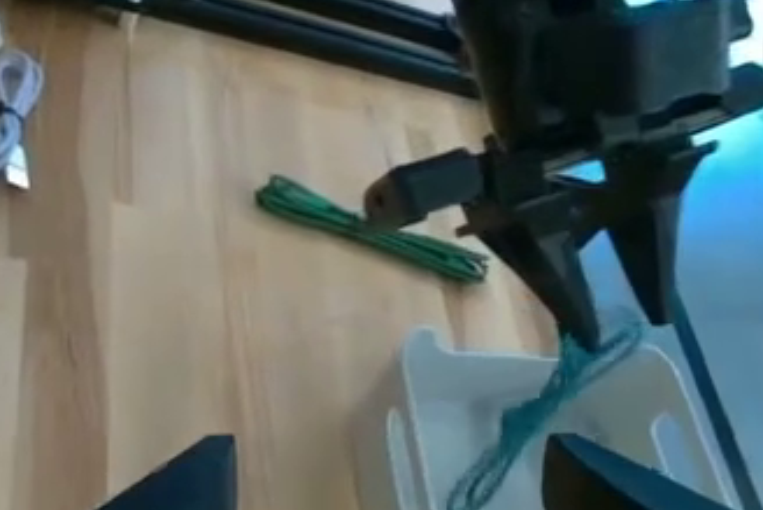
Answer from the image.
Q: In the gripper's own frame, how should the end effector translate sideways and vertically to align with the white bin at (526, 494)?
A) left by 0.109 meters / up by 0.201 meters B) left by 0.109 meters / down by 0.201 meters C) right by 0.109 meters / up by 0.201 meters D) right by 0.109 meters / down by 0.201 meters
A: D) right by 0.109 meters / down by 0.201 meters
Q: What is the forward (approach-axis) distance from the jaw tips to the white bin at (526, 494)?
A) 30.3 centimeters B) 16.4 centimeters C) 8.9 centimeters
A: A) 30.3 centimeters
